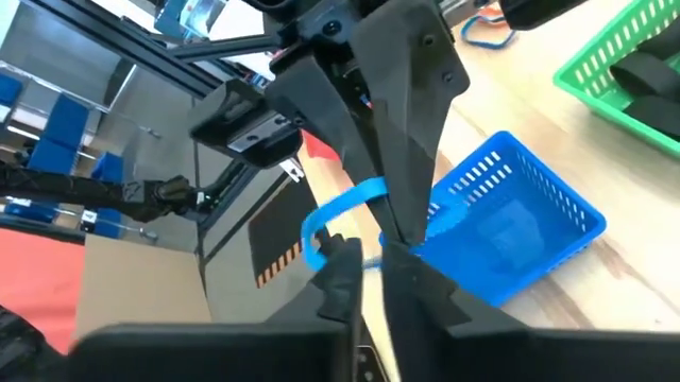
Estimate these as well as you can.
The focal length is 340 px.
how much do i slide the jaws over and up or down so they're lined up on the green basket @ (584, 79)
1) left by 19cm; down by 5cm
2) right by 19cm; down by 5cm
3) left by 19cm; up by 5cm
4) right by 19cm; up by 5cm
4
For alignment with the blue basket @ (529, 224), what lateral step should the arm take?
1) left by 16cm
2) right by 16cm
2
In gripper-forward terms, how far away is the green basket @ (584, 79) from the tips?
1) 88cm
2) 42cm
3) 20cm
3
From the fingertips, how far forward (along the gripper axis) is the blue basket @ (529, 224)?
1) 10cm
2) 18cm
2
